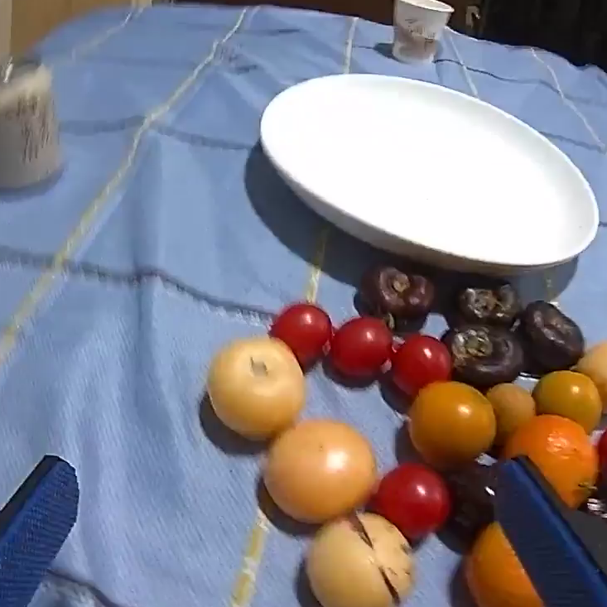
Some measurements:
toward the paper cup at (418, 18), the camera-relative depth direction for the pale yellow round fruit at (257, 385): farther
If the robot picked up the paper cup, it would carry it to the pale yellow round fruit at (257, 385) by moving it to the left in the frame.
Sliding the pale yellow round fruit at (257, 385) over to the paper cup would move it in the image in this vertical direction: up.
